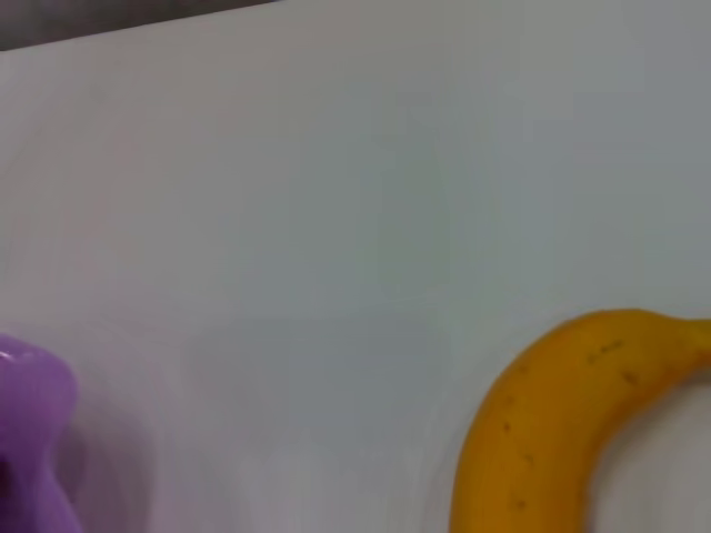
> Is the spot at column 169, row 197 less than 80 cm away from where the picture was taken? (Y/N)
Y
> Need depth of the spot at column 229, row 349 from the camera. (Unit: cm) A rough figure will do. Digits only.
30
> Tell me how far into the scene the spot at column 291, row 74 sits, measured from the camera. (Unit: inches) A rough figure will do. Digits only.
15
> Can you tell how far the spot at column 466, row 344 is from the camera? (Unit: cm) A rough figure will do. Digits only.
27
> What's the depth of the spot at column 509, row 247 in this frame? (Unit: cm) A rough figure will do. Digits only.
29
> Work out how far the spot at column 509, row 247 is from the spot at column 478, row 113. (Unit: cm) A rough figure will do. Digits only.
8
